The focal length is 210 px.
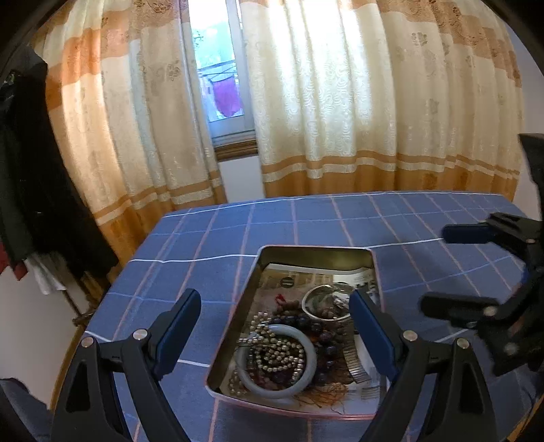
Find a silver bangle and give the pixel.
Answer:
(323, 306)

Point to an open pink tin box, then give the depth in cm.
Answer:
(235, 316), 19.8 cm

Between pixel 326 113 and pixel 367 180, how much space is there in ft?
1.138

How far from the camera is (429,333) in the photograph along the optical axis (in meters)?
0.172

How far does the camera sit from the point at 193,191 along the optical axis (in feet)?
2.388

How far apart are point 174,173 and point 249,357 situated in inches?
27.38

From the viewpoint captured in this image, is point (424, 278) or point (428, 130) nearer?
point (424, 278)

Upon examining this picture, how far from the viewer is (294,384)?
0.465 ft

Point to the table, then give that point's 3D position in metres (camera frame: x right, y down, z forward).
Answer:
[340,221], at (0.128, -0.025, 0.387)

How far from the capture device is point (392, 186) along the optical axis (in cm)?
78.1

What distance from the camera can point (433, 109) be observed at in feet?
1.860

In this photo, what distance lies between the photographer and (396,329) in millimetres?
72

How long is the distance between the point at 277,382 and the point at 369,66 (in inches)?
36.51

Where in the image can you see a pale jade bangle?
[306, 374]

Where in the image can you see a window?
(221,85)

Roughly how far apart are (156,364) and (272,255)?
0.787 ft

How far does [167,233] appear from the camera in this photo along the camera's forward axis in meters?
0.436

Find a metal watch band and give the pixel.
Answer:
(354,360)

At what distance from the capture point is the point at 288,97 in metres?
0.635

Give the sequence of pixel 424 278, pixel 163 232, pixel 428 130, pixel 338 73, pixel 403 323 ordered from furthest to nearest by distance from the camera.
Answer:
pixel 428 130 → pixel 338 73 → pixel 163 232 → pixel 424 278 → pixel 403 323

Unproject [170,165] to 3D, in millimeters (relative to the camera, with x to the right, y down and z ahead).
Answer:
(-372, -250, 659)

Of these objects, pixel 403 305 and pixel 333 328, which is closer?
pixel 333 328

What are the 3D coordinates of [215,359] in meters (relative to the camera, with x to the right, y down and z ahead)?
(-0.051, 0.110, 0.155)
